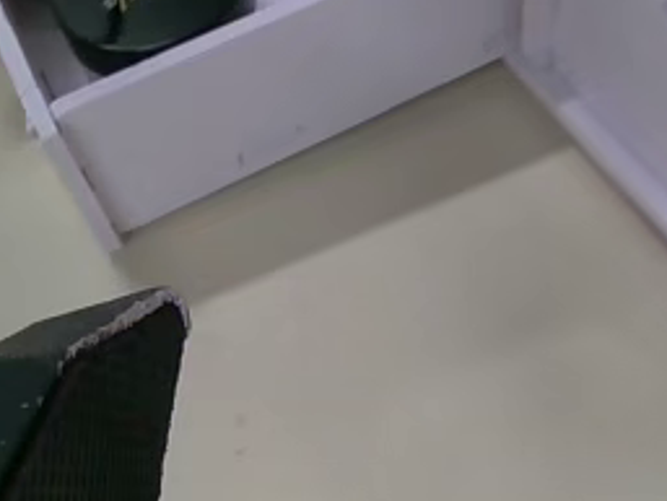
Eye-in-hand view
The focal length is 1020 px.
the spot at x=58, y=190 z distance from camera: 11 in.
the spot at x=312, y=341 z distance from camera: 10 in.
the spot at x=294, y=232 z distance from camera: 11 in.
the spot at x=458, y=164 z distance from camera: 11 in.
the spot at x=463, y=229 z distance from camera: 11 in.
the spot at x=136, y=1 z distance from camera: 11 in.
